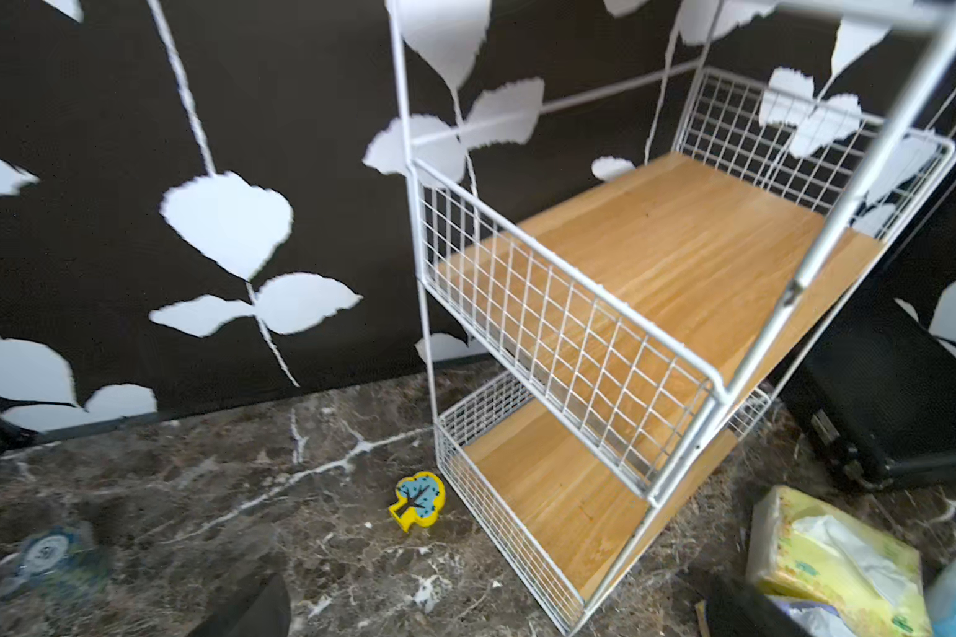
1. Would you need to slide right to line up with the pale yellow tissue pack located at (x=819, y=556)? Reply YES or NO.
YES.
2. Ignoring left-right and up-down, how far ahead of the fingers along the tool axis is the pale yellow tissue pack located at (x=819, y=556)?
19.4 cm.
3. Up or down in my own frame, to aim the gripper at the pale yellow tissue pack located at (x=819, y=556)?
Down.
